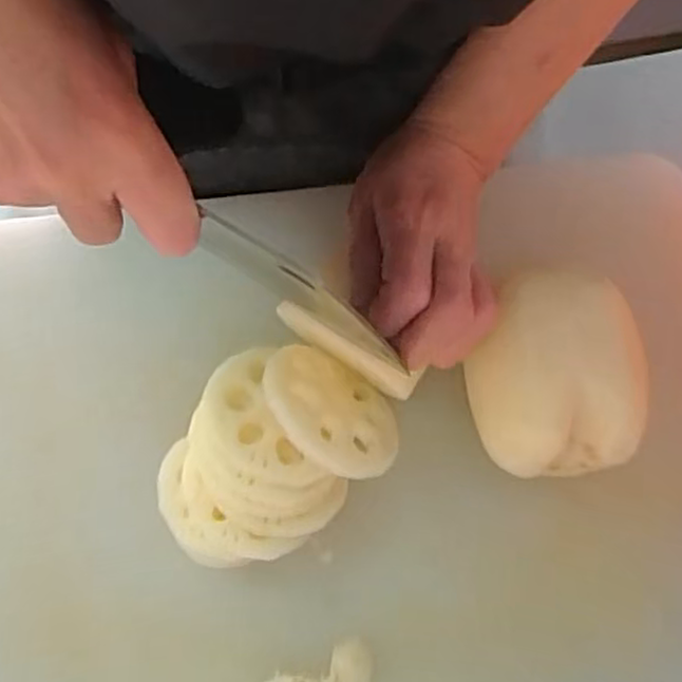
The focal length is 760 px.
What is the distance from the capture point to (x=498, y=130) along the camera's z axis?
362 mm

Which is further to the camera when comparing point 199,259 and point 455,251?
point 199,259

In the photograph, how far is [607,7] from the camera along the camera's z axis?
333 millimetres

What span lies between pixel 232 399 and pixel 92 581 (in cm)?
11.3

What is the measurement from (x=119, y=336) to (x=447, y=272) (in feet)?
0.612

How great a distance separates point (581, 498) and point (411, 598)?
0.335 feet

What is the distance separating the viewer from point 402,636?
364mm

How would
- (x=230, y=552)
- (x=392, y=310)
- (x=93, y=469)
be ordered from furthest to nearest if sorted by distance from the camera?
(x=93, y=469)
(x=230, y=552)
(x=392, y=310)

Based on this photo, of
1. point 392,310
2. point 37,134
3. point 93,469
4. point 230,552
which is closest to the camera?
point 37,134

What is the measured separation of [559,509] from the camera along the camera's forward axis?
0.390 metres

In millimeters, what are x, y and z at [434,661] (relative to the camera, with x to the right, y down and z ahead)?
(45, 154, 362)

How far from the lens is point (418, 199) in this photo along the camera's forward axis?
1.076ft

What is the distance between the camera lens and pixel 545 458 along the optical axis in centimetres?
33.4

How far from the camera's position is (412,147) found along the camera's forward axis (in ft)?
1.146

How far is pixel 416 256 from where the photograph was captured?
12.22 inches

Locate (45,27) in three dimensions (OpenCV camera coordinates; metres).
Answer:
(-0.085, -0.090, 0.218)

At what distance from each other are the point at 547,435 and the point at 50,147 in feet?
0.739

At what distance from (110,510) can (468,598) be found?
7.28 inches

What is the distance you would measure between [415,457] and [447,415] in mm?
28

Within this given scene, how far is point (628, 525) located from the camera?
1.263 feet

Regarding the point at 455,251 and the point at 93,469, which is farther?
the point at 93,469

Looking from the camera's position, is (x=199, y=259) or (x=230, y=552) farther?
(x=199, y=259)

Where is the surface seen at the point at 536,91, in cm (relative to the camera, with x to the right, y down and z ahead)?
(9.1, -11.6, 35.3)
